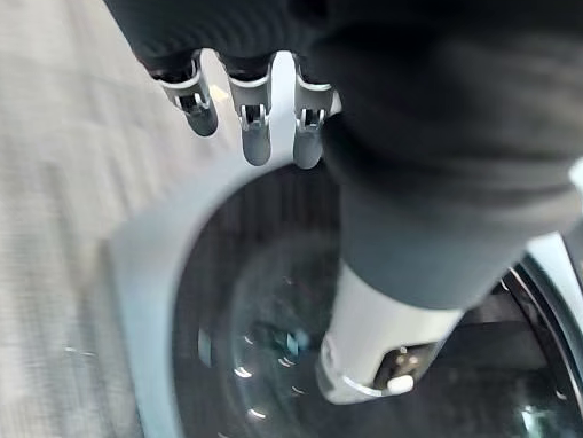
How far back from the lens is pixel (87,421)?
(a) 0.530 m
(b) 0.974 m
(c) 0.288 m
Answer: a
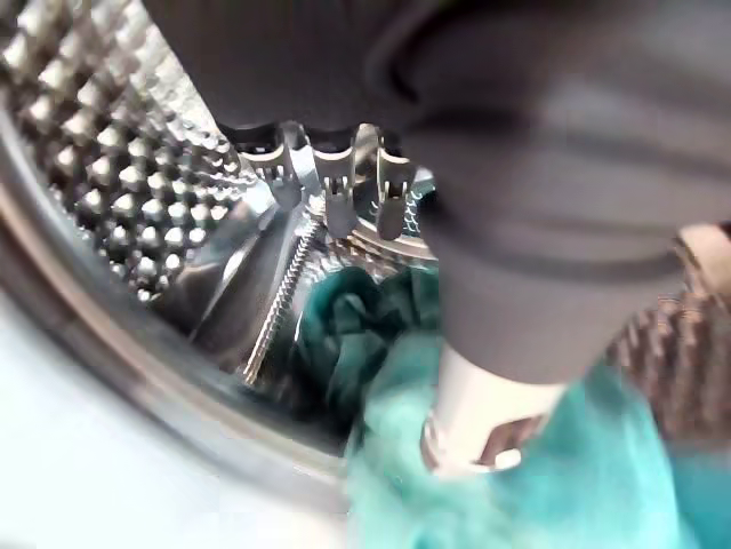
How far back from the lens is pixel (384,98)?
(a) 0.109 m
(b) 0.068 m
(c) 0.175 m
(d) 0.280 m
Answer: b
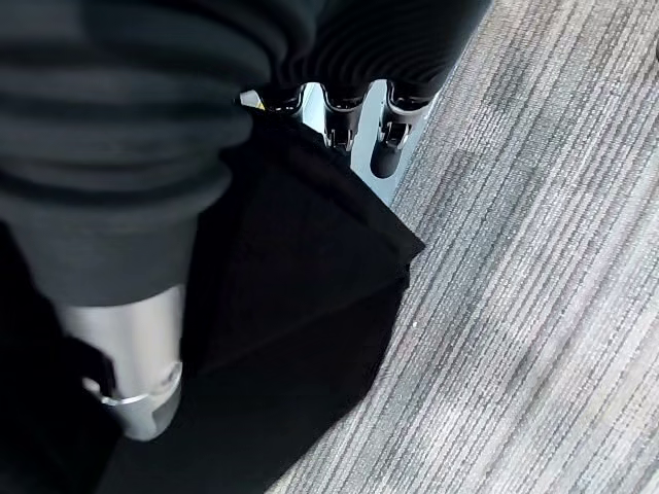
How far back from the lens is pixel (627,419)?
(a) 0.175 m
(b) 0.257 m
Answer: b
